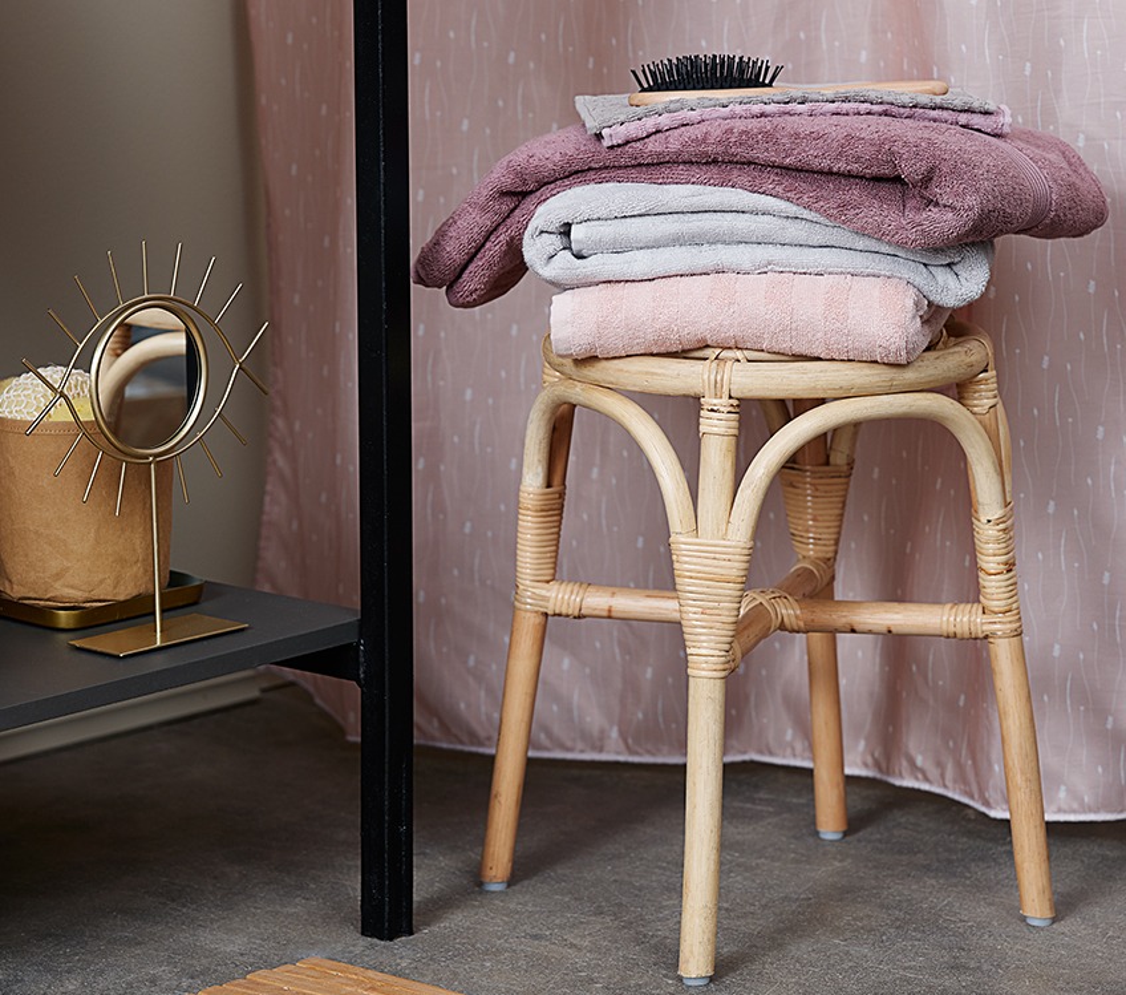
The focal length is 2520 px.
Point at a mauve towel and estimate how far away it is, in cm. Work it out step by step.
Location: (796, 170)
Edge pixels: (434, 234), (1088, 170)
Size in pixels = √((1088 − 434)² + (234 − 170)²) = 657 px
Physical size ≈ 44.8 cm
Distance = focal length × physical size / size in pixels = 2520 × 44.8 / 657 = 171.8 cm
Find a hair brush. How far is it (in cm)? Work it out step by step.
Location: (738, 79)
Edge pixels: (635, 79), (948, 87)
Size in pixels = √((948 − 635)² + (87 − 79)²) = 313 px
Physical size ≈ 22.8 cm
Distance = focal length × physical size / size in pixels = 2520 × 22.8 / 313 = 183.6 cm
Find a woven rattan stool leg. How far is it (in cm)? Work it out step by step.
Location: (707, 666)
Edge pixels: (696, 985), (717, 363)
Size in pixels = √((717 − 696)² + (985 − 363)²) = 622 px
Physical size ≈ 43.0 cm
Distance = focal length × physical size / size in pixels = 2520 × 43.0 / 622 = 174.2 cm
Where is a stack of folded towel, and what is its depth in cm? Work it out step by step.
Location: (760, 223)
Edge pixels: (420, 255), (1100, 191)
Size in pixels = √((1100 − 420)² + (255 − 191)²) = 683 px
Physical size ≈ 47.0 cm
Distance = focal length × physical size / size in pixels = 2520 × 47.0 / 683 = 173.4 cm
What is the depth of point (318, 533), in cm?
237.5
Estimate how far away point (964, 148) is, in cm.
167.0
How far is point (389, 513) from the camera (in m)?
1.791
